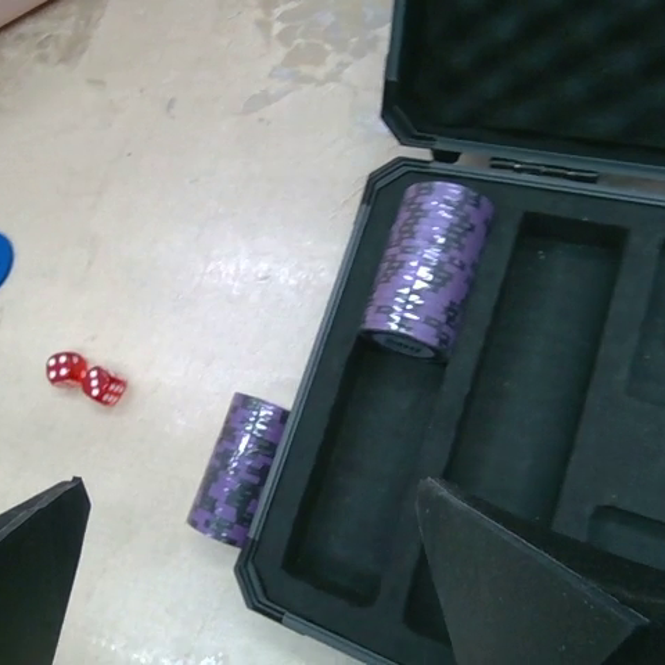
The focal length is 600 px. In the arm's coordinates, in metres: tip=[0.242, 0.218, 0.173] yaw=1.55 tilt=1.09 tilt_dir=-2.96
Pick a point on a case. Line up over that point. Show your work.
Case: pixel (633, 457)
Where the gripper would land: (360, 510)
Gap right in the image ≈ 0.105 m
Gap up in the image ≈ 0.014 m
Image right, in the arm's axes = (cos(yaw), sin(yaw)) = (cos(1.55), sin(1.55)) = (0.021, 1.000)
Image up, in the arm's axes = (-sin(yaw), cos(yaw)) = (-1.000, 0.021)
Move = gap right · image right + gap up · image up = 0.105 · (0.021, 1.000) + 0.014 · (-1.000, 0.021) = (-0.012, 0.105) m
New position = tip + move = (0.242, 0.218) + (-0.012, 0.105) = (0.230, 0.323) m
Length of the move = √((-0.012)² + 0.105²) = 0.106 m
Lined up before the move (within 0.02 m)? 0.106 ≥ 0.02, so no
